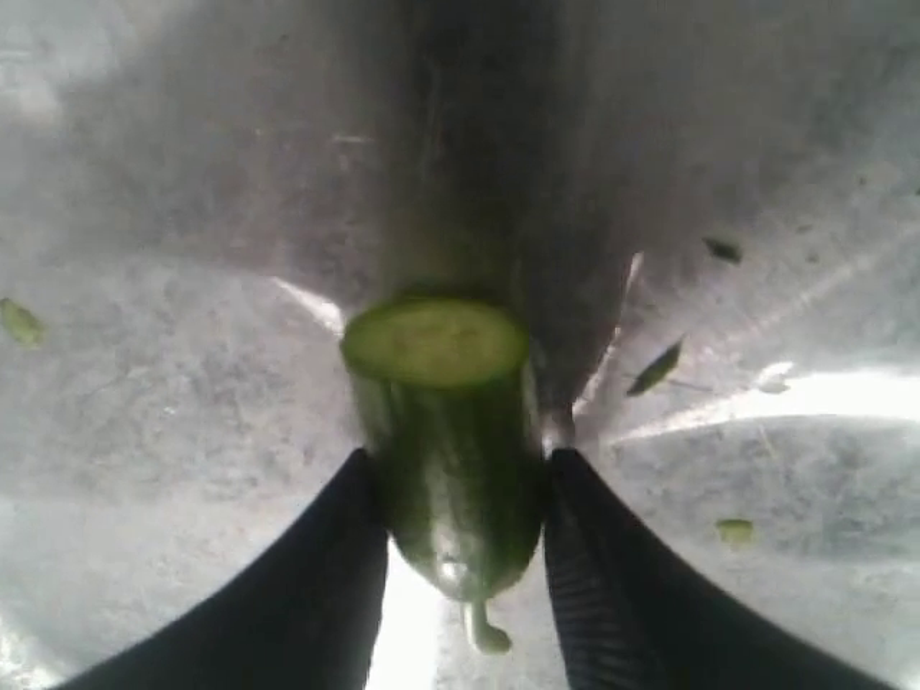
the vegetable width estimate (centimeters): 2
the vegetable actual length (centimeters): 5
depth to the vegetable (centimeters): 9
